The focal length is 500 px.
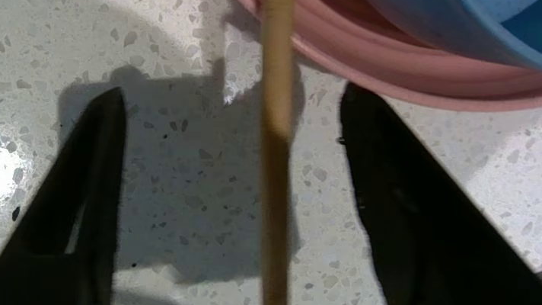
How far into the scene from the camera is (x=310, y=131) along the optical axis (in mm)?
156

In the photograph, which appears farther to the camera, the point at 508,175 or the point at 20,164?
the point at 508,175

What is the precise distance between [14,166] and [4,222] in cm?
1.7

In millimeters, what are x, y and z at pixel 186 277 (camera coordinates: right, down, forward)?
(-27, 39, 154)

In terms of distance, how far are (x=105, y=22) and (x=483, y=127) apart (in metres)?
0.123

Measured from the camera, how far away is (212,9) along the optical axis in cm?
13.8

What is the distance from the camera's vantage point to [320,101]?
15.5 cm

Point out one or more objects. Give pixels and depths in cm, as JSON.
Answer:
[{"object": "pink plate", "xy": [349, 55], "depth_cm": 13.5}, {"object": "speckled bench", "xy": [7, 47], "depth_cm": 12.5}]

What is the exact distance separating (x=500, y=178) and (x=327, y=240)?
6.3 cm

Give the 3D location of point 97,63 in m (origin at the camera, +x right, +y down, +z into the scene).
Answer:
(-0.049, -0.025, 0.133)

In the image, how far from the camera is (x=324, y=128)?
0.157 m

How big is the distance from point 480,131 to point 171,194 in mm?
102

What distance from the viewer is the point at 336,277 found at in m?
0.170

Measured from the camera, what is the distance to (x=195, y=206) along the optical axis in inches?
5.92

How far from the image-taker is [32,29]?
0.126 m

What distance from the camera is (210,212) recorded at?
0.499 feet
